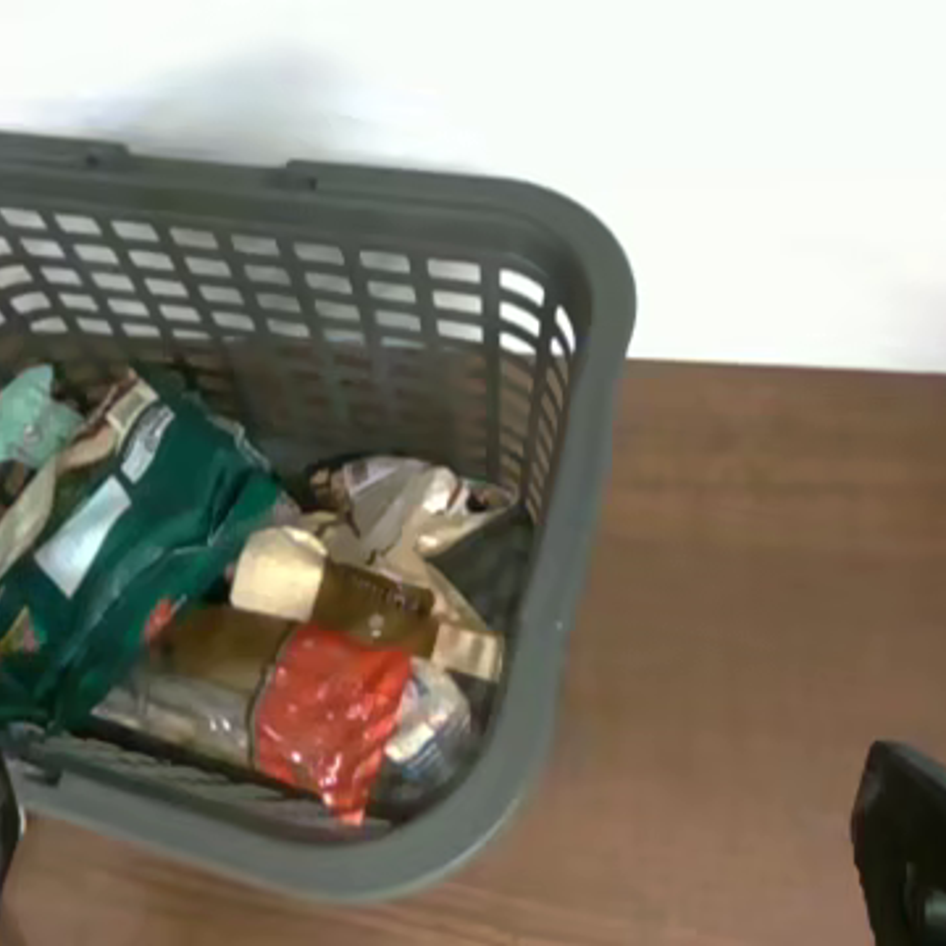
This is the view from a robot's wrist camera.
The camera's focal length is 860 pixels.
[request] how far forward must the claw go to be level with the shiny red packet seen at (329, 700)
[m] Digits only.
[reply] 0.29
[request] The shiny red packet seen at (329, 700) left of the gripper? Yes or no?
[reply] yes
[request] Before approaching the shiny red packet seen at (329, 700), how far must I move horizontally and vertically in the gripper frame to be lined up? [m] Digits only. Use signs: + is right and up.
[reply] (-0.06, -0.23)
